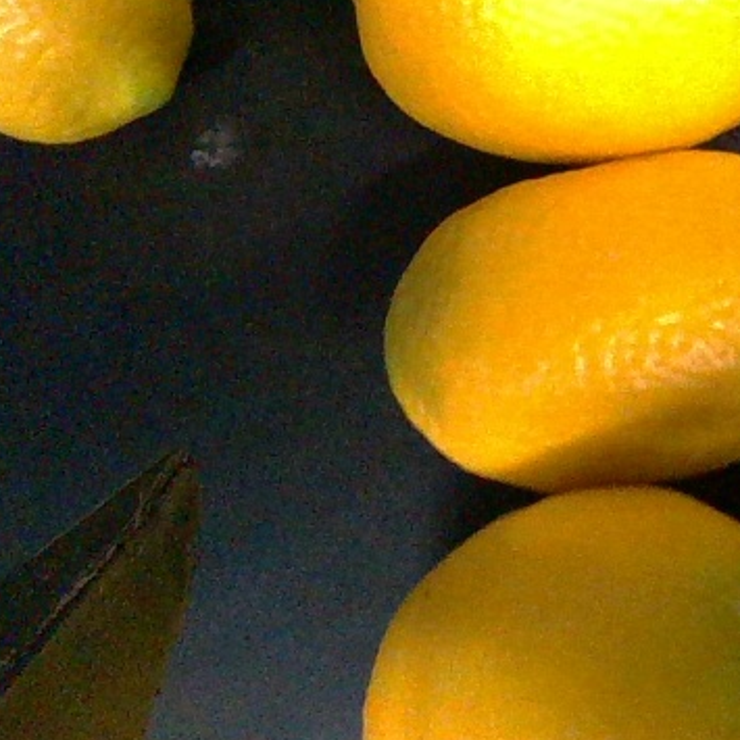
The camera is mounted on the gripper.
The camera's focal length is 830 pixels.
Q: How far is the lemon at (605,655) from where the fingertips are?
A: 2.1 centimetres
